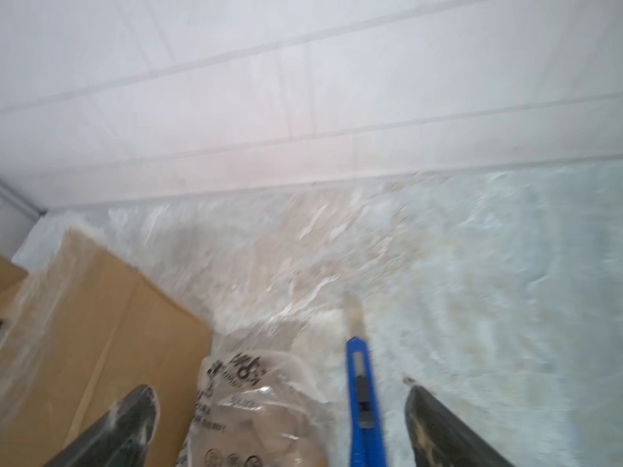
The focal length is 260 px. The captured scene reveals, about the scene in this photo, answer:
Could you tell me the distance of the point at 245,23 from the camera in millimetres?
316

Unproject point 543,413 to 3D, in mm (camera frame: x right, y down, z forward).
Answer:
(208, 154, 263)

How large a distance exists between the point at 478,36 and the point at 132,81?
1.432 feet

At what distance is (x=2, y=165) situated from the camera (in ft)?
1.491

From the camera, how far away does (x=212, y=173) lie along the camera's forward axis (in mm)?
481

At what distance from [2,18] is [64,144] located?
0.179 meters

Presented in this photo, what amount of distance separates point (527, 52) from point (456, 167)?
5.57 inches

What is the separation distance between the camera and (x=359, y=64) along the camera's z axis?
0.353 m

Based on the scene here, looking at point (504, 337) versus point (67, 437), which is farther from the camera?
point (504, 337)

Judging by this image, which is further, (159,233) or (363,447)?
(159,233)

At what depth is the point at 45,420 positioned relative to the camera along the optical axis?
12.8 cm

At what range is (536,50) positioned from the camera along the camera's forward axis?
0.349m

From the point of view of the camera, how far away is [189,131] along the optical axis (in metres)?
0.416

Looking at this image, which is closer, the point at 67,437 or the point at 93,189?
the point at 67,437

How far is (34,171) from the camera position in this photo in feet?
1.541

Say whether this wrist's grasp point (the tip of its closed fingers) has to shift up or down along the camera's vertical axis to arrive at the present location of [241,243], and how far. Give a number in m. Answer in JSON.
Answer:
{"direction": "up", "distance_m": 0.041}

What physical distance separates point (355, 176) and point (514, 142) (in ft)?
0.725

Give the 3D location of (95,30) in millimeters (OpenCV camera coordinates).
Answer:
(-271, -238, 310)

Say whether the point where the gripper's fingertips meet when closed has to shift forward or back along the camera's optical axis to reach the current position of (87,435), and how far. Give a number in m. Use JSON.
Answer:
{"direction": "back", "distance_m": 0.034}

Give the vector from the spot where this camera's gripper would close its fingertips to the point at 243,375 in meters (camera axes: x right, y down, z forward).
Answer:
(-0.052, 0.073, 0.152)

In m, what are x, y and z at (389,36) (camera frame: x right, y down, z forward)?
(0.085, -0.209, 0.333)

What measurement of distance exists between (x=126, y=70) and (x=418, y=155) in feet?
1.458

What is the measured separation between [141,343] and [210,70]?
0.328m

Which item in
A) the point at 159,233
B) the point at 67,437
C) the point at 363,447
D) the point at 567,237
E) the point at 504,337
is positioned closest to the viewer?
the point at 67,437

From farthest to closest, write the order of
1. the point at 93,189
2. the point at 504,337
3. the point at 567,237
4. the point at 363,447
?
the point at 93,189
the point at 567,237
the point at 504,337
the point at 363,447

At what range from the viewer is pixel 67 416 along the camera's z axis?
138 mm

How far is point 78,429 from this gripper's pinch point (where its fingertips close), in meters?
0.160
